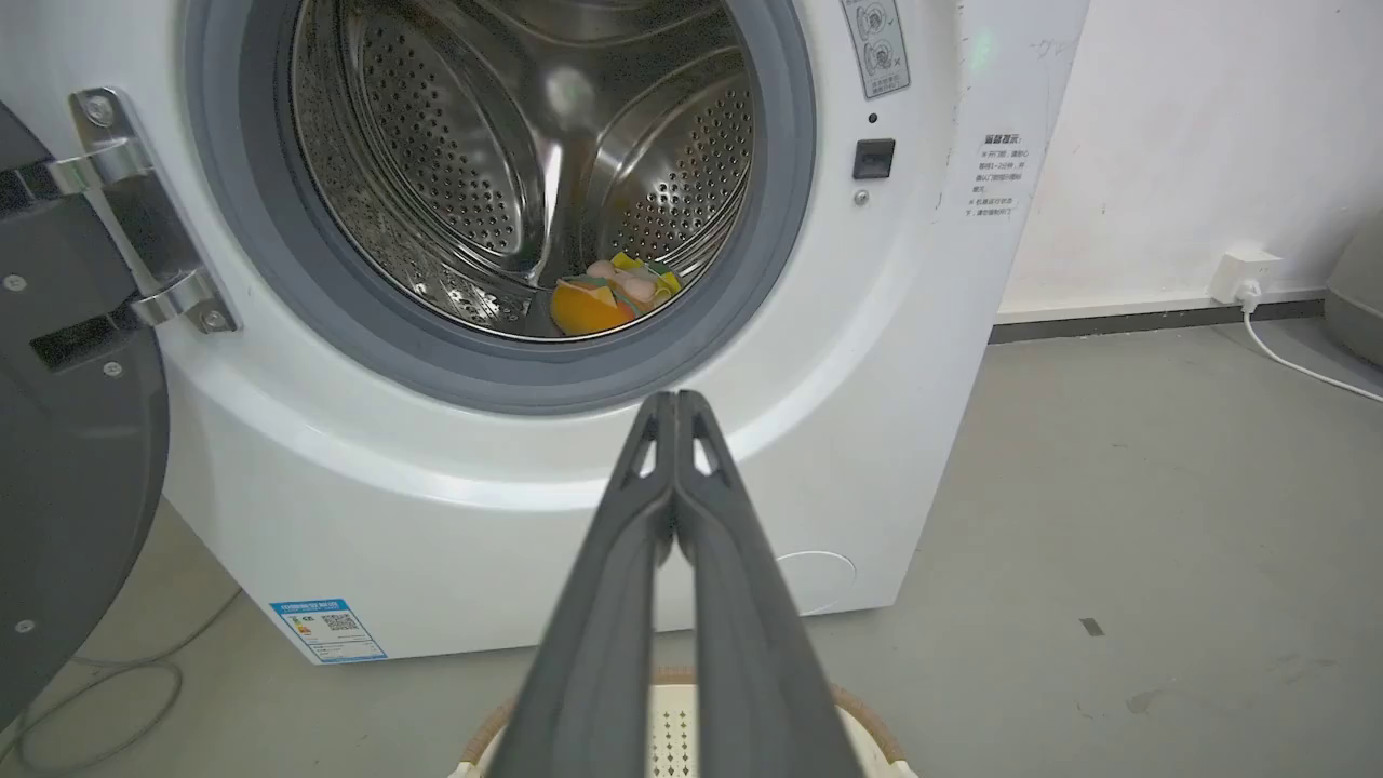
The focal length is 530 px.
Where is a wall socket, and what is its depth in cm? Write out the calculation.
Location: (1246, 263)
Endpoints: (1229, 303), (1256, 249)
Size in the image = sqrt((1256 - 1229)**2 + (303 - 249)**2) = 60 px
Actual size ~ 11.0 cm
Depth = focal length * actual size / size in the image = 530 * 11.0 / 60 = 97.2 cm
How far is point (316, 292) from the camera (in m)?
0.326
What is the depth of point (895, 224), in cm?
33.1
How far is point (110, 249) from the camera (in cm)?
26.4
